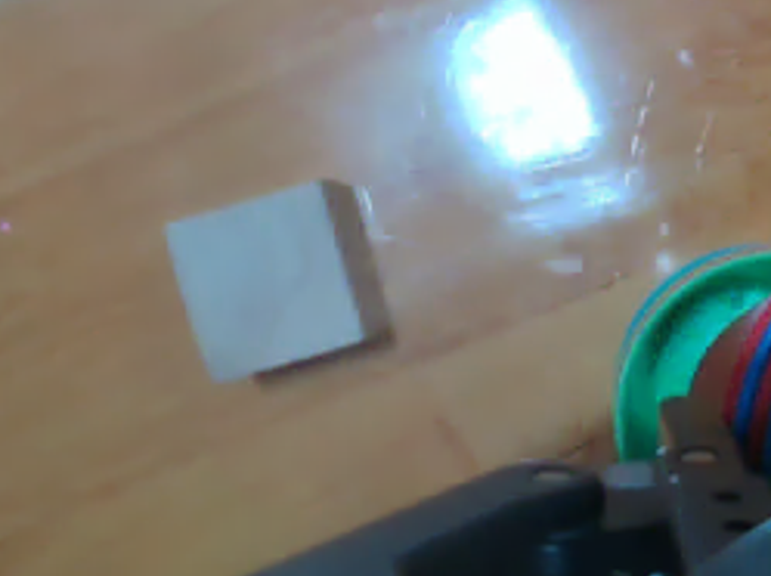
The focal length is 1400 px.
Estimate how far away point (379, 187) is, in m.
0.452
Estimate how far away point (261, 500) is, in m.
0.445
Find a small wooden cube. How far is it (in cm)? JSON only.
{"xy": [274, 255], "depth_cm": 40.0}
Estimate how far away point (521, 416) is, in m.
0.442
